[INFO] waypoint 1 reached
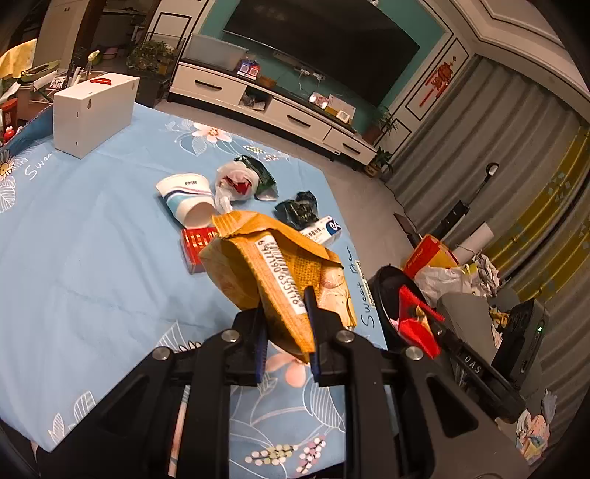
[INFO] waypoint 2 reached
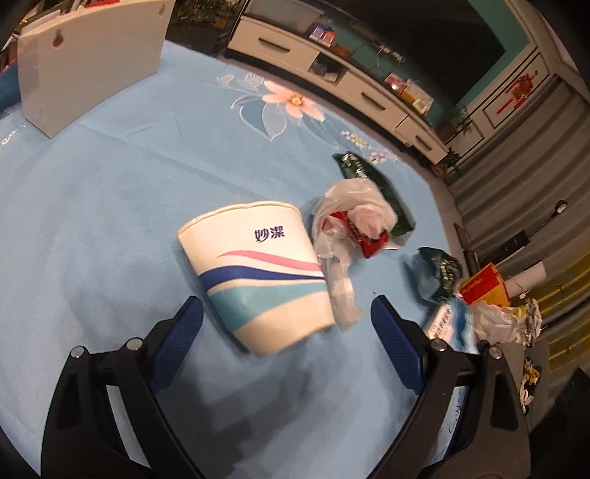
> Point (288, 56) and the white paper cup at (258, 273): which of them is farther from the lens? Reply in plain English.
I think point (288, 56).
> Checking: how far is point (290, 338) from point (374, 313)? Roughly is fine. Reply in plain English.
5 cm
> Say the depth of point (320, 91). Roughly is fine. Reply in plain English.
Estimated at 144 cm.
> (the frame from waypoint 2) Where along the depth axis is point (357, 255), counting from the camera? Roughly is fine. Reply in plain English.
It's 17 cm away.
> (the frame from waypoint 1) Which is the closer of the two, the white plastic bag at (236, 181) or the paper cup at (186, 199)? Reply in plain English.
The paper cup is nearer the lens.
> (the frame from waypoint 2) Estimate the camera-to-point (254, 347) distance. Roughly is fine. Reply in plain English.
About 10 cm from the camera.
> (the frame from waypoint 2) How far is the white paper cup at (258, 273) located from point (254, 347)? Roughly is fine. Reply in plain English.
Just about 4 cm.
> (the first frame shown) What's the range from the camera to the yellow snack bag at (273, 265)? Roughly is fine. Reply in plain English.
10 cm.
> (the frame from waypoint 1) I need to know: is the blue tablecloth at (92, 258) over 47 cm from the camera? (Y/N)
N
